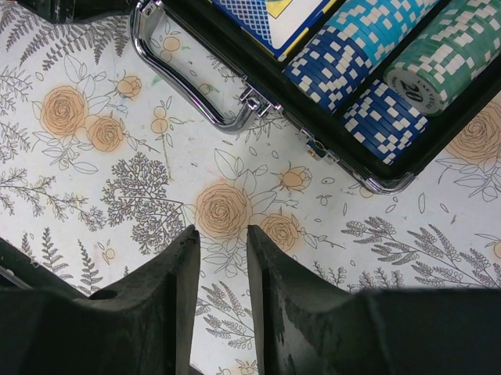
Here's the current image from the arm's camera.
8in forward along the gripper axis — would that still leave it short of the case handle at (x=252, y=99)?
no
How far does the floral cloth at (x=45, y=132) sit to either side of the jaws? No need to be exact.
left by 6in
remaining gripper advance to the floral cloth at (x=45, y=132)? No need to be exact.
5in
